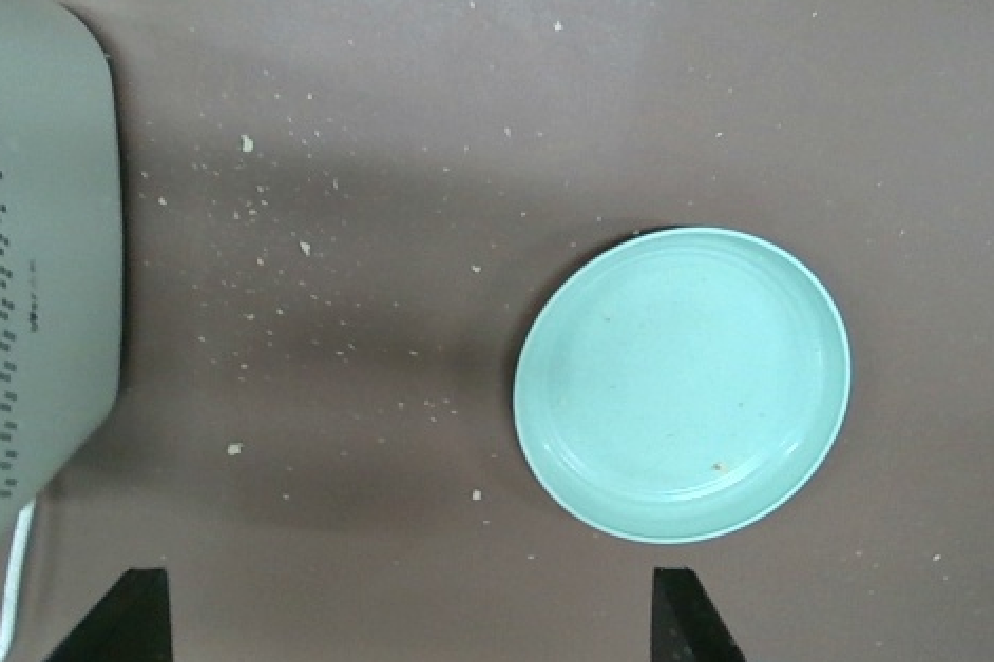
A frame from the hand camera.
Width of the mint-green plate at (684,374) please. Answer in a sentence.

Side to side, the width of the mint-green plate at (684,374) is about 200 millimetres.

